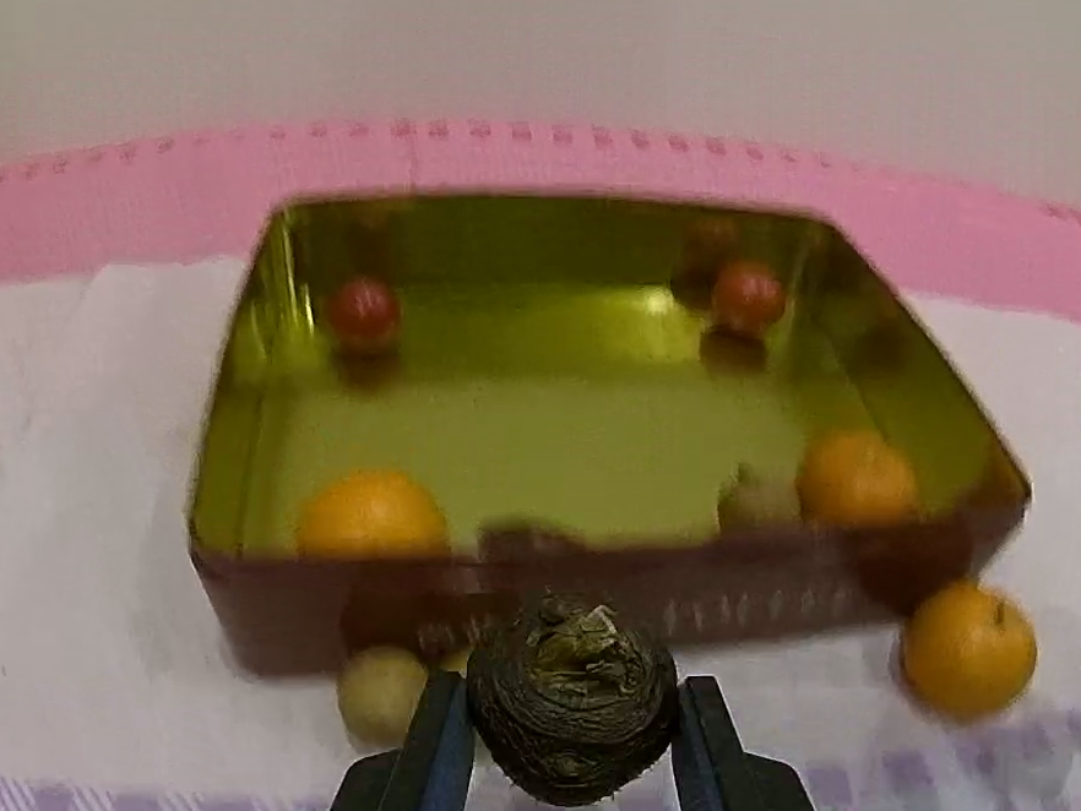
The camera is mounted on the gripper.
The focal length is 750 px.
Query: How far should the jaws open to grab the dark wrinkled fruit seen at (572,718)? Use centimeters. Leave out the unit.
Result: 3.0
Query: Which is nearer in depth, the dark wrinkled fruit seen at (572,718) or the toffee tin seen at (885,608)?
Result: dark wrinkled fruit
